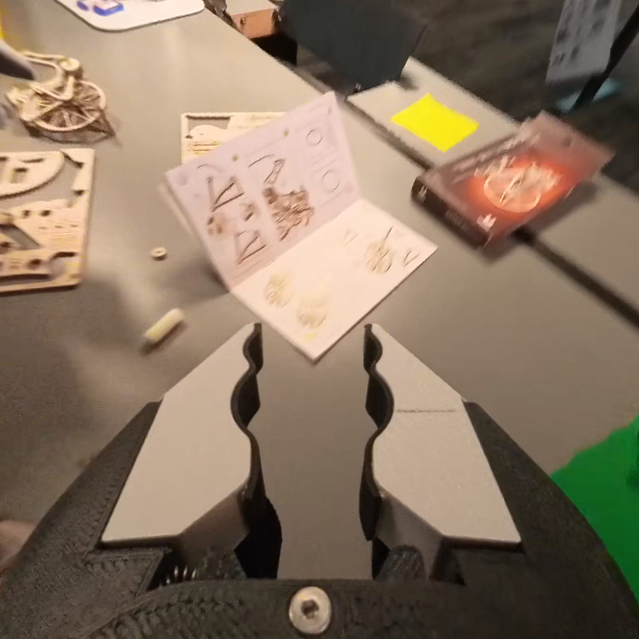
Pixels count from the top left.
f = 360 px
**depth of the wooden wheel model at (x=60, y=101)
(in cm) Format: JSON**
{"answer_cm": 36.9}

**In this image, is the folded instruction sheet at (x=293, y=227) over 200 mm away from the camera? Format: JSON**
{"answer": true}

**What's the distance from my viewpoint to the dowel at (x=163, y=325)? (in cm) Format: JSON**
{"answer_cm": 24.7}

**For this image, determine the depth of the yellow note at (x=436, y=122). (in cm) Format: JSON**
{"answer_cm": 46.6}

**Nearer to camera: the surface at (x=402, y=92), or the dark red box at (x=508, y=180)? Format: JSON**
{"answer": "dark red box at (x=508, y=180)"}

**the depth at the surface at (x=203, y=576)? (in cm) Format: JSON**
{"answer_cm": 5.3}

